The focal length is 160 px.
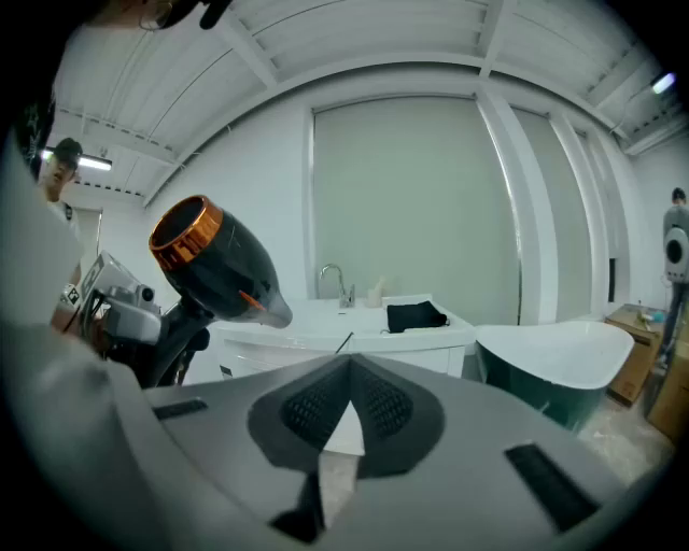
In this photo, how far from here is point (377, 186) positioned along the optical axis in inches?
43.30

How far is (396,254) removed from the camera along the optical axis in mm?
1077

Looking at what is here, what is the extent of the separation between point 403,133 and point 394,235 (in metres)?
0.873

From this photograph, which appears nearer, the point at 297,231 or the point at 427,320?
the point at 427,320

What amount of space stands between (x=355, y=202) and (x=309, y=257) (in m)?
0.525

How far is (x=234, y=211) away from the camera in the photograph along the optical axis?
1.181m

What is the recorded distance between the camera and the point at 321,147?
1.199 m

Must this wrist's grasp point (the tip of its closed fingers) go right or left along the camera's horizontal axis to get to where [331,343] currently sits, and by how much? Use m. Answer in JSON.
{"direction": "left", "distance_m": 0.044}

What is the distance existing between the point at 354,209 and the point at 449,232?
68.9cm

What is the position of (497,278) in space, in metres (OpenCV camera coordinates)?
(1.066, 0.035, 0.908)

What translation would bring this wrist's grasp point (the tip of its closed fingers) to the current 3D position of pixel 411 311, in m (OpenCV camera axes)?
(0.317, 0.131, 0.633)

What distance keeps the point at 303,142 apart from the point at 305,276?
1065 mm

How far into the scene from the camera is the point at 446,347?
0.424 meters

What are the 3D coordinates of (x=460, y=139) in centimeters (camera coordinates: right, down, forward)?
(90.6, -107.6, 92.2)

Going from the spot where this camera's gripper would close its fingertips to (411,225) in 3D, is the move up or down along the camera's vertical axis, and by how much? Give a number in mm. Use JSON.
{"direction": "up", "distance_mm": 382}

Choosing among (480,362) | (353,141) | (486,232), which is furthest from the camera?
(353,141)

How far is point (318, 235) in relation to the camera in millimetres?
1202

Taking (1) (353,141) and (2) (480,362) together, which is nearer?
(2) (480,362)

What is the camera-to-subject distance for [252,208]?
1.135 metres

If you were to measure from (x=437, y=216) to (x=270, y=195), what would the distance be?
122.6 cm

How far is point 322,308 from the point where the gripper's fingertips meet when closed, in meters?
0.839

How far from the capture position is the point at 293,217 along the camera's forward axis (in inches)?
41.62

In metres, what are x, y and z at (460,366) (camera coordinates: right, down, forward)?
(0.366, 0.303, 0.422)

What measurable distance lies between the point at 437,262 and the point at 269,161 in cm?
151.8

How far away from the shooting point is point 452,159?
0.953m

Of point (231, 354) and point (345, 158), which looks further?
point (345, 158)

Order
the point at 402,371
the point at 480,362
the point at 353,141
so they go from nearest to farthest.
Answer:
the point at 402,371, the point at 480,362, the point at 353,141
